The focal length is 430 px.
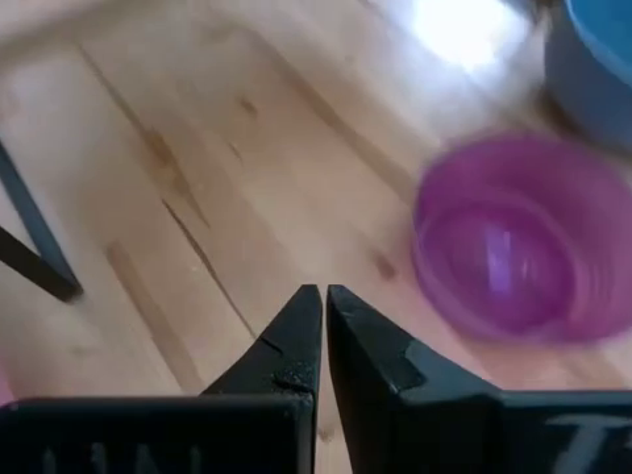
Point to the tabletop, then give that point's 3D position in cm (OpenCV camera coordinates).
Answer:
(215, 198), at (-6.2, -2.4, 26.2)

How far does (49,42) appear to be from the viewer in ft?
1.048

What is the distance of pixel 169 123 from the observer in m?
0.288

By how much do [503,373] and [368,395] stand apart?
179mm

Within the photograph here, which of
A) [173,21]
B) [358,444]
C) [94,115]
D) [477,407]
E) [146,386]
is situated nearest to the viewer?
[477,407]

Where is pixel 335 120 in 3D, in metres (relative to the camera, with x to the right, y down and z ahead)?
(0.012, -0.079, 0.294)

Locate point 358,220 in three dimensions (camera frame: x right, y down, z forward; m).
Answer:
(0.025, -0.010, 0.260)

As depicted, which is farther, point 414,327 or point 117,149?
point 117,149

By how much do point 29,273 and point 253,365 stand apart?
0.175m

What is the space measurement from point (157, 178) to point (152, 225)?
0.034 metres

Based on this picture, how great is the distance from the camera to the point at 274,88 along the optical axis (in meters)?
0.305

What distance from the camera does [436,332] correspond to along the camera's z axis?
231mm

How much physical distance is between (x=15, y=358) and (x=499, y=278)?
0.264m

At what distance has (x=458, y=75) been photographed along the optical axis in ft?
1.040

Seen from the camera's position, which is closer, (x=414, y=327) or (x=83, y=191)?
(x=414, y=327)

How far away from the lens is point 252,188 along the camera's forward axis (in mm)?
267

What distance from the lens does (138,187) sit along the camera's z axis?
26.3 cm

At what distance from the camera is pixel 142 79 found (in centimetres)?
30.5
